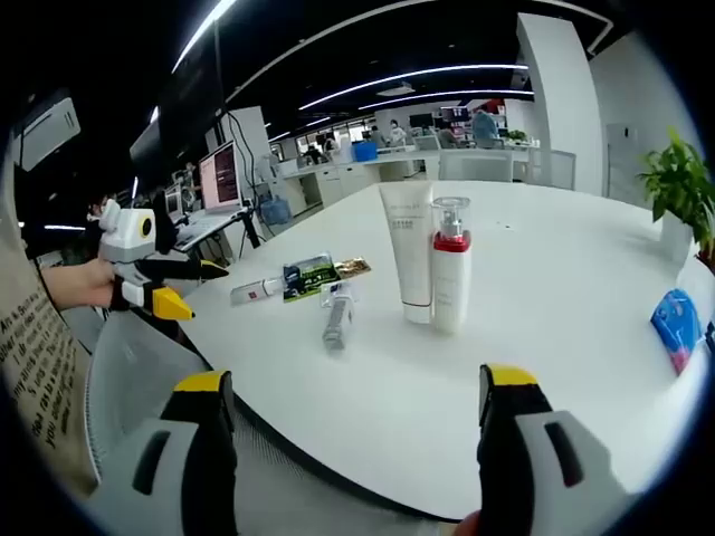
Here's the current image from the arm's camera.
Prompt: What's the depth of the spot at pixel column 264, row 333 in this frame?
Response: 35 cm.

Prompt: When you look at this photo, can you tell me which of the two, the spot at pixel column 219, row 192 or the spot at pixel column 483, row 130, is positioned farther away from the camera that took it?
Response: The spot at pixel column 483, row 130.

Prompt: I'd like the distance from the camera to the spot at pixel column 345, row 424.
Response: 20 cm.

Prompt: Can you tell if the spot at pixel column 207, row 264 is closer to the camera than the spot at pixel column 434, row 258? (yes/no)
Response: No.

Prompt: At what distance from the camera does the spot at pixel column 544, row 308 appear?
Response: 26 cm.

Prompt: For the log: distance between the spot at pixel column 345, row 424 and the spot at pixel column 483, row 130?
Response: 428 cm.

